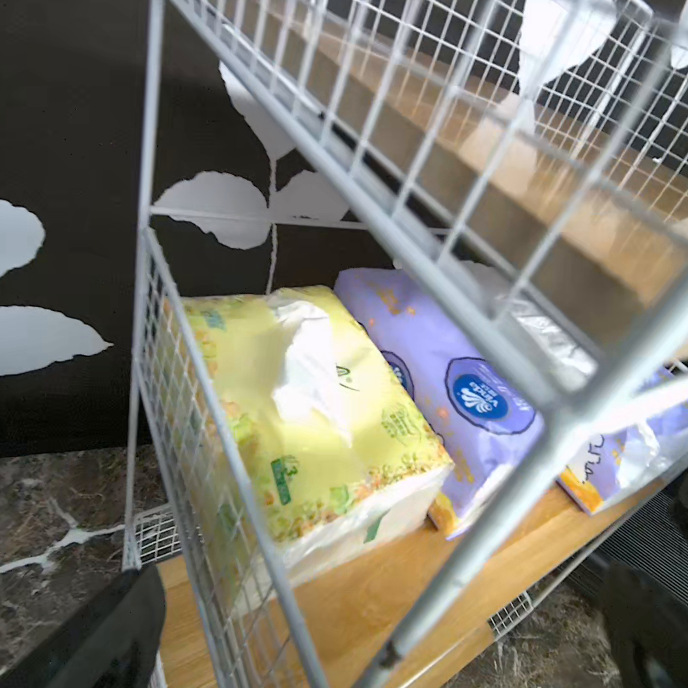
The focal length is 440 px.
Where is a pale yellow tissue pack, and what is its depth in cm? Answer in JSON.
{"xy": [347, 464], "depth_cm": 16.4}
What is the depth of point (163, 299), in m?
0.191
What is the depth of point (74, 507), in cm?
39.4
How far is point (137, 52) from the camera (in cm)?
28.3
